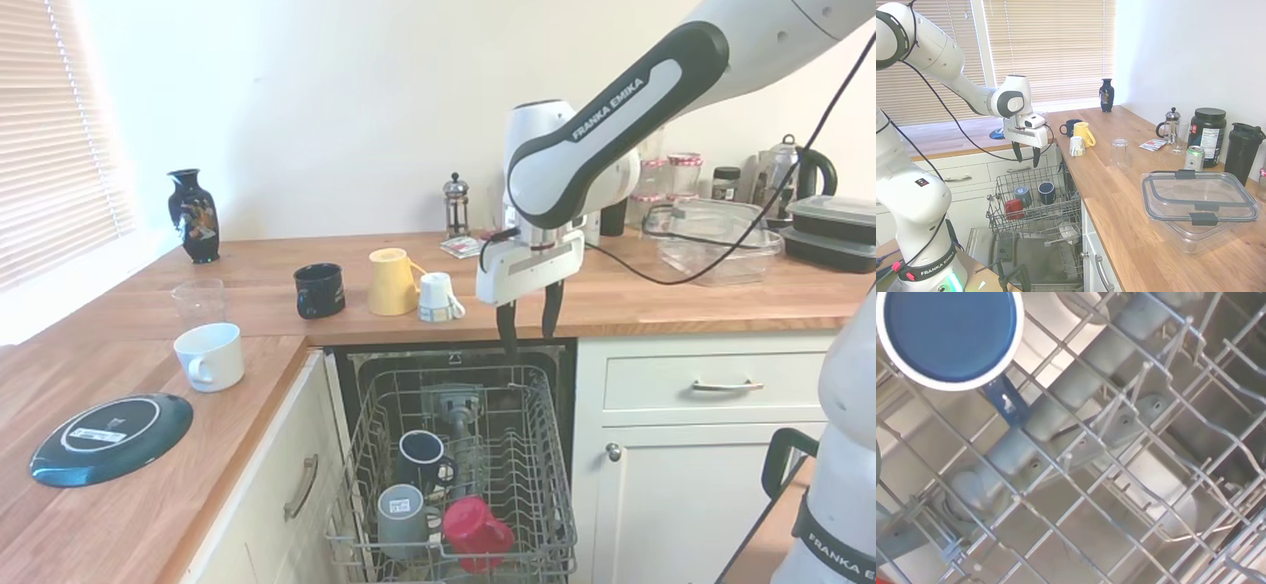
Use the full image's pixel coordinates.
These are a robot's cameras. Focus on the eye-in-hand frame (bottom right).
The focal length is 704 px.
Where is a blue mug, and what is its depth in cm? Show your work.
Pixel: (950, 314)
Endpoints: (879, 336), (1021, 330)
Span in the image = √((1021 − 879)² + (336 − 330)²) = 142 px
True span ≈ 8.0 cm
Depth = focal length × true span ÷ span in the image = 704 × 8.0 ÷ 142 = 39.7 cm
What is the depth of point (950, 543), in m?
0.481
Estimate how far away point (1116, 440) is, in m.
0.522
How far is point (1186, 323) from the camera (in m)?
0.465
